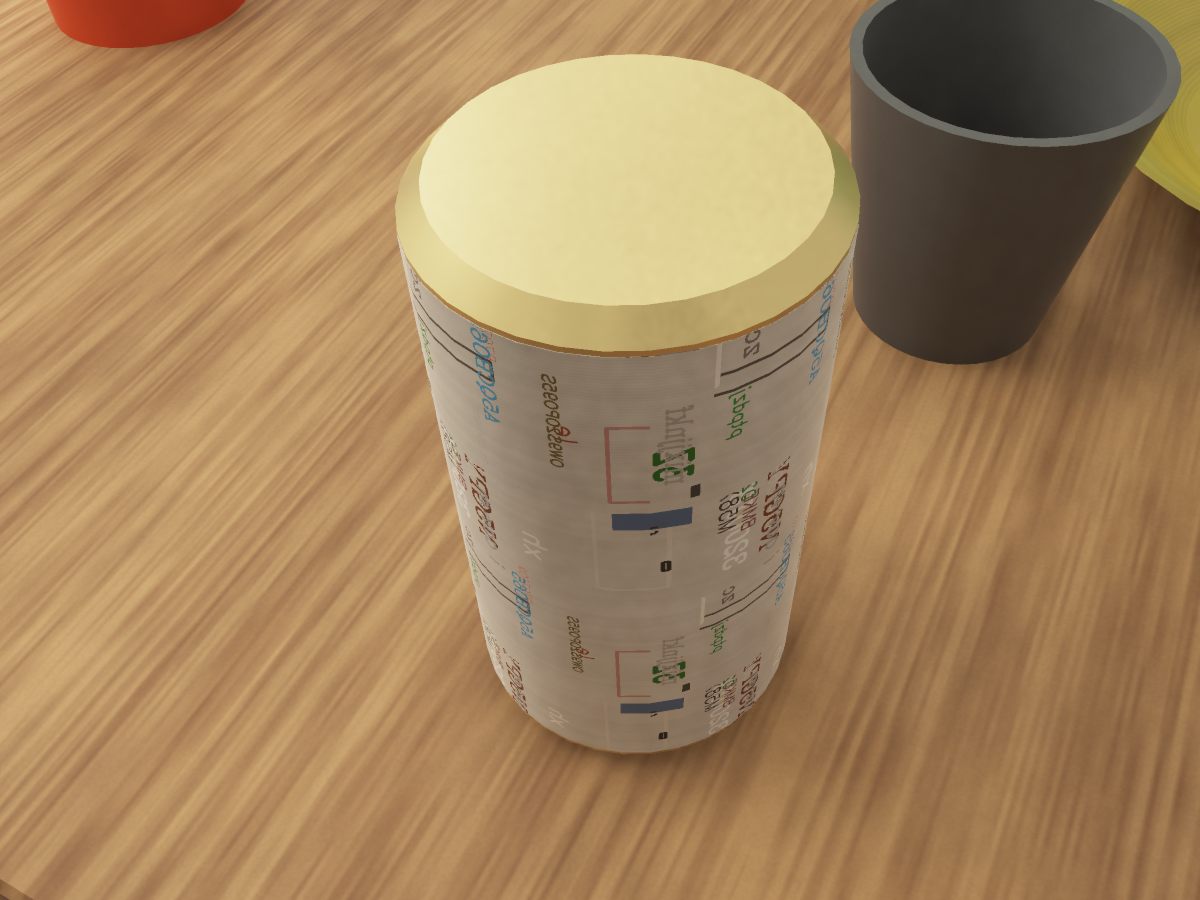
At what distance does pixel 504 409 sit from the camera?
0.155m

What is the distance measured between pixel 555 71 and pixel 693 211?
0.040m

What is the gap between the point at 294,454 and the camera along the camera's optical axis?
286 millimetres

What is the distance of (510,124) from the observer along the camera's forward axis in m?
0.165

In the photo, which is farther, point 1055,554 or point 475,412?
point 1055,554

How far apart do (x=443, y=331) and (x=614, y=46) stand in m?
0.287

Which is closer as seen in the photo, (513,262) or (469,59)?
(513,262)

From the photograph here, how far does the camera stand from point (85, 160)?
1.224 ft

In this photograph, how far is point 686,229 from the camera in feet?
0.485

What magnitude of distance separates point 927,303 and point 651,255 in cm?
15.8

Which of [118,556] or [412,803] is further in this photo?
[118,556]

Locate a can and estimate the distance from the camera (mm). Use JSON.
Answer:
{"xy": [631, 378], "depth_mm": 143}

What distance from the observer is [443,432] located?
0.591 feet

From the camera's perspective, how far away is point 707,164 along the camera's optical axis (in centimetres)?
15.7

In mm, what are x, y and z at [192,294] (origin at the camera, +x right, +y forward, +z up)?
(-119, 328, 45)

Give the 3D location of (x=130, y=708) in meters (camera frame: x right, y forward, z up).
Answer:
(-0.101, 0.241, -0.056)

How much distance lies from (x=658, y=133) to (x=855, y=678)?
0.131 m

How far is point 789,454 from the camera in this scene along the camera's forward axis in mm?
170
